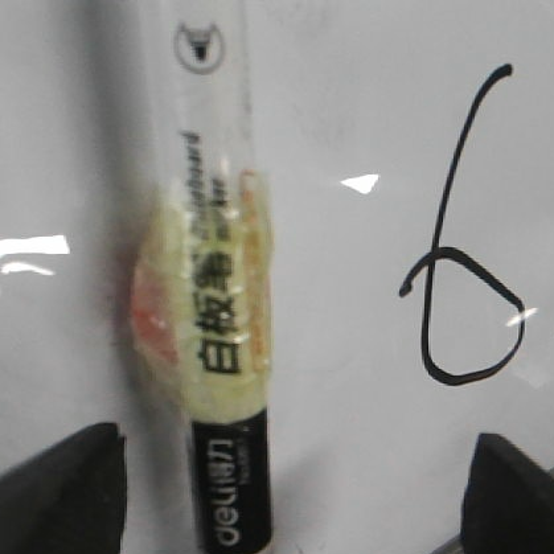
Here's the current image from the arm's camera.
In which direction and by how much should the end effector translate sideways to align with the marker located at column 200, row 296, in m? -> left by 0.015 m
